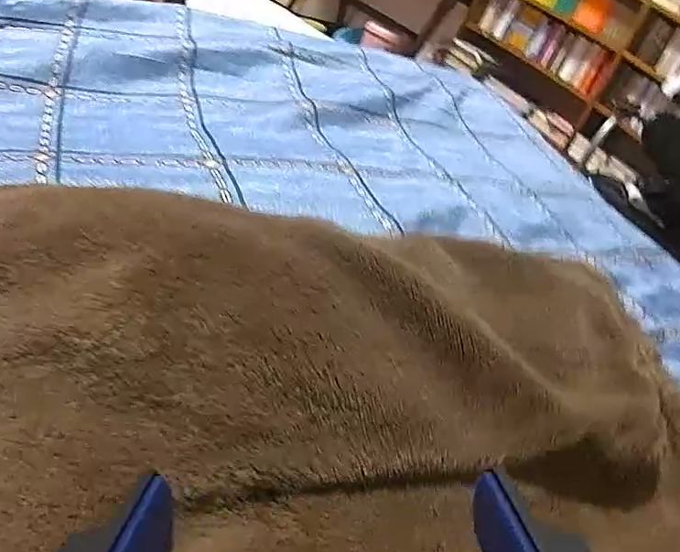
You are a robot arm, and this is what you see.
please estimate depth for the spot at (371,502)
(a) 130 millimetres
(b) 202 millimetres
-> a
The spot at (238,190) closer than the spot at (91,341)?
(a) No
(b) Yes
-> a
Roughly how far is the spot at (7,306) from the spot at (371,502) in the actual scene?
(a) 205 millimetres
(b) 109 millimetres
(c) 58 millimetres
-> b
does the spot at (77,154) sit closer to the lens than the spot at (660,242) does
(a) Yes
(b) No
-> a
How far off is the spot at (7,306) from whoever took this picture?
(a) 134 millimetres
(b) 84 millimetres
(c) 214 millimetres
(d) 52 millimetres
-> a
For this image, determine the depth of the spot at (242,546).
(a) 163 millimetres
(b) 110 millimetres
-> b
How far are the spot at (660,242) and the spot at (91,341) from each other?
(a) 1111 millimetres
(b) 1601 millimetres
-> b
